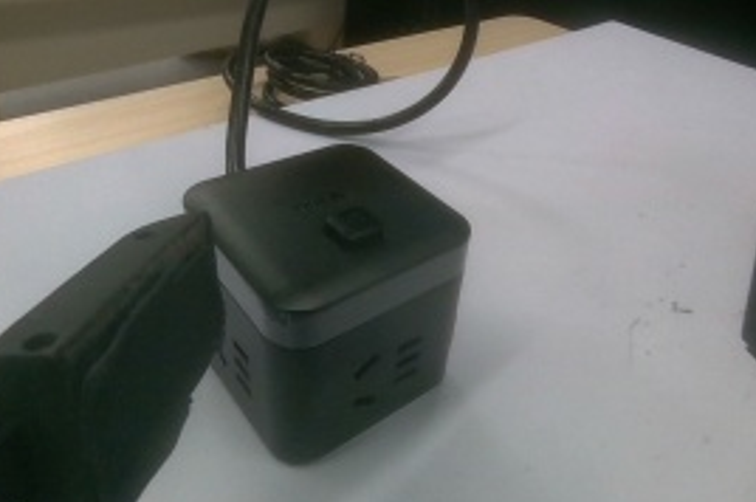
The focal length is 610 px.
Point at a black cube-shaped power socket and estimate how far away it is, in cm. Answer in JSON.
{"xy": [342, 243], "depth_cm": 14.9}
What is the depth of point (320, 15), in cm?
175.3
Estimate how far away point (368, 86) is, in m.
0.383
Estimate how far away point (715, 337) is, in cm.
22.1
